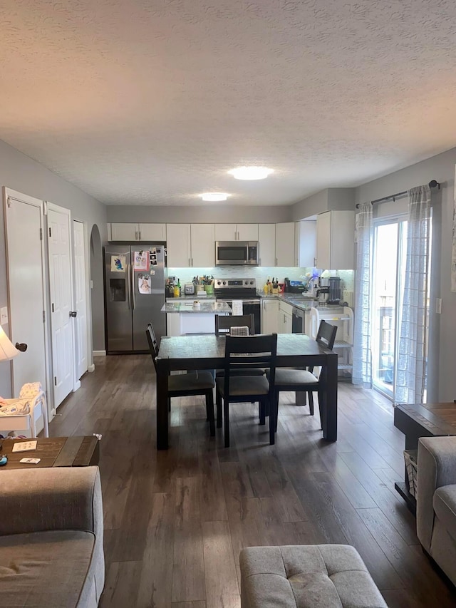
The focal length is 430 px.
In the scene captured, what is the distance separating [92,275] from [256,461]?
4.55 m

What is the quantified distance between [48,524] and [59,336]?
3002 millimetres

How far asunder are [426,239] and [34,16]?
3.36 metres

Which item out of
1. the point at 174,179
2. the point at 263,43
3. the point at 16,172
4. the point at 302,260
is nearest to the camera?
the point at 263,43

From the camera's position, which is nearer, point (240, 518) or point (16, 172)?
point (240, 518)

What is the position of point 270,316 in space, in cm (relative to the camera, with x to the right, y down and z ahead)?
(73, 22, 742)

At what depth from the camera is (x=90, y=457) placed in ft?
6.82

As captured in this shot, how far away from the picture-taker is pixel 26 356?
361 cm

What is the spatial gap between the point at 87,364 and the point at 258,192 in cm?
332

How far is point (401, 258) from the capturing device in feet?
14.9

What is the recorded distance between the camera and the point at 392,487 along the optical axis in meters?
2.94

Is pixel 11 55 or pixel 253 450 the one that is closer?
pixel 11 55

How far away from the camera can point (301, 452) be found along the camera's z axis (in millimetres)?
3492

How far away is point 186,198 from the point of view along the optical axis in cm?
641

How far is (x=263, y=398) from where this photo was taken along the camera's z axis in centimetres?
362

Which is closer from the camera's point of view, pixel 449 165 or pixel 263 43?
pixel 263 43

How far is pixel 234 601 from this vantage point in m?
1.96

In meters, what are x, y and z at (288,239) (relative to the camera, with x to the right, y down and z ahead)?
(1.03, -1.10, 7.44)

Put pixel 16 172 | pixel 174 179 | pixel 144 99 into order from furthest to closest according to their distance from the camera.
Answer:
1. pixel 174 179
2. pixel 16 172
3. pixel 144 99

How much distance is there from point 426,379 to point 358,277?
1.67 m

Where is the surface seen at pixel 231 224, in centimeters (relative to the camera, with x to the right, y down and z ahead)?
(7, -136, 747)

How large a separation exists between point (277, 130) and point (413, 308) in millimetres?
2084

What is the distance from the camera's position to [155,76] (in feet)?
6.72
